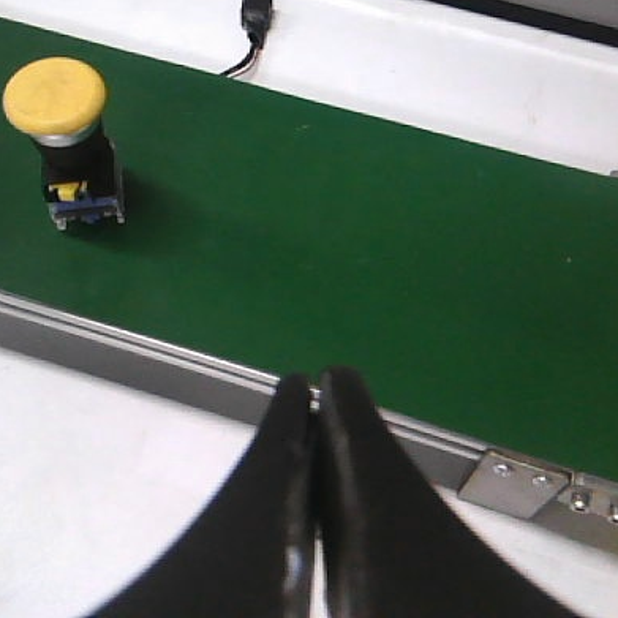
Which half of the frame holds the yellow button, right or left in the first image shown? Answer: left
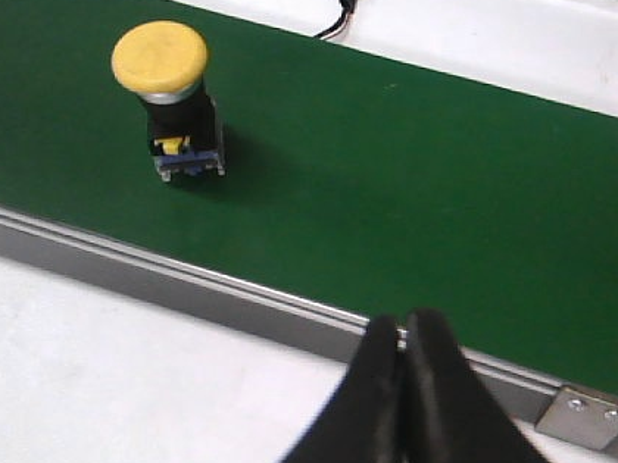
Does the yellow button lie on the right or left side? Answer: left
